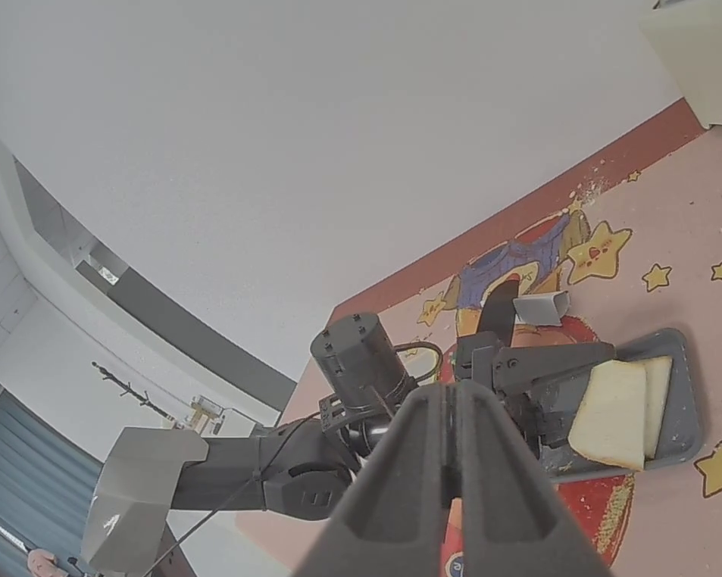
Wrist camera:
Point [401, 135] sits 59 centimetres from the camera.
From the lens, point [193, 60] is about 64 centimetres away.
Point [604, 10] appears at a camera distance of 31 centimetres.
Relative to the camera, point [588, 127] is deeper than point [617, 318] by 12 centimetres.
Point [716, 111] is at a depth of 27 centimetres.
